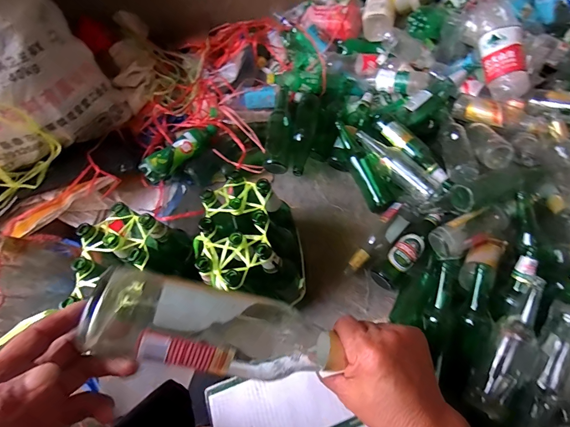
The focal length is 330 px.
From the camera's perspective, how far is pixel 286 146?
871 mm

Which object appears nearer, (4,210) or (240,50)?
(4,210)

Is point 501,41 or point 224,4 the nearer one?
point 501,41

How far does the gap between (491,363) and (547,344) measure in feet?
0.325

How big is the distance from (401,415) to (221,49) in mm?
1061

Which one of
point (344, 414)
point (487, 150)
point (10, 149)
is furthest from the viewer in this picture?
point (10, 149)

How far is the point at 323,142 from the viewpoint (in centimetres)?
94.9

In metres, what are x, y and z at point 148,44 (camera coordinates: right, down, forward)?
(-0.409, -0.516, 1.049)

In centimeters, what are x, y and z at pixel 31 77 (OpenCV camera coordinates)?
(-53.9, -29.4, 76.3)

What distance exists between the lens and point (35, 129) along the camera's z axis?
81.0cm

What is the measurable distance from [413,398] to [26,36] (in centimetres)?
94.3

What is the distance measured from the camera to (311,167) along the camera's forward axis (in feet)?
3.047

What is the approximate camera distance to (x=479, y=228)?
699mm

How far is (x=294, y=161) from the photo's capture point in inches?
34.29

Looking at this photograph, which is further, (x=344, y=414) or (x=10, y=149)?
(x=10, y=149)

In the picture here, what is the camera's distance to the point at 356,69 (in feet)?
3.224

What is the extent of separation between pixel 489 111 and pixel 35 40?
1050 millimetres

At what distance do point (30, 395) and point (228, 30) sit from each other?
1.098 m

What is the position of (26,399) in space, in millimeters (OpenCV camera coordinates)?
(-159, 116, 221)

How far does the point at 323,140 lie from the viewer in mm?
949

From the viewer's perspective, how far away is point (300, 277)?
0.671 metres

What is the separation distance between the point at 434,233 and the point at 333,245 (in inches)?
10.69

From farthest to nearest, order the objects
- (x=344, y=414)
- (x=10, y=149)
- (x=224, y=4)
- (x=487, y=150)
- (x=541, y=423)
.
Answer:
(x=224, y=4) → (x=10, y=149) → (x=487, y=150) → (x=541, y=423) → (x=344, y=414)
